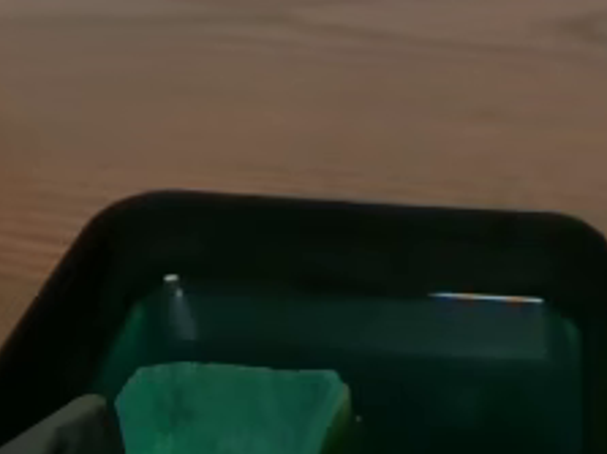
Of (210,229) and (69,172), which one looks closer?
(210,229)

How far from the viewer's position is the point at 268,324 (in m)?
0.34

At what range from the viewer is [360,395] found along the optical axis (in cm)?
31.1

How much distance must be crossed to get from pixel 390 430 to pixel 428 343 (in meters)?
0.04

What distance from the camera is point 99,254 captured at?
0.34m

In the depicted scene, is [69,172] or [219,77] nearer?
[69,172]

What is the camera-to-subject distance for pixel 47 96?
0.51m

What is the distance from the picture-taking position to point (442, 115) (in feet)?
1.48

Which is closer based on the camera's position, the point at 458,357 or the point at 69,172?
the point at 458,357

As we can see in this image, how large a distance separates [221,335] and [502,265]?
4.23 inches

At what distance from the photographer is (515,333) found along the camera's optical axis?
0.32 metres

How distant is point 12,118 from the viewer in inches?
19.61

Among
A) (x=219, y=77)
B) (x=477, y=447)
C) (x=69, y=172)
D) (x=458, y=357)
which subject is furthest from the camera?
(x=219, y=77)

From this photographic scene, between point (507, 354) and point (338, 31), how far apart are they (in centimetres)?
28.1

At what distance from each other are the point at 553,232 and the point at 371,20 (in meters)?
0.27

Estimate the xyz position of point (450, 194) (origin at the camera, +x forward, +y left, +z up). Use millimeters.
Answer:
(398, -67, 15)

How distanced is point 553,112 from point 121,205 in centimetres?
22.3

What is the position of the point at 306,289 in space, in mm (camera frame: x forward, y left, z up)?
(353, -2, -24)

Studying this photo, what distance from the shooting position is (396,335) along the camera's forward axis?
1.082 feet

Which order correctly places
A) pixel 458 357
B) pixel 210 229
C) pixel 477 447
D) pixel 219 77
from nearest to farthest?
pixel 477 447 < pixel 458 357 < pixel 210 229 < pixel 219 77

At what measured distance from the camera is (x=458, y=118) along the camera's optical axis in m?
0.45

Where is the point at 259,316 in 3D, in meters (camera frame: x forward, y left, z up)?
(0.348, 0.015, -0.033)
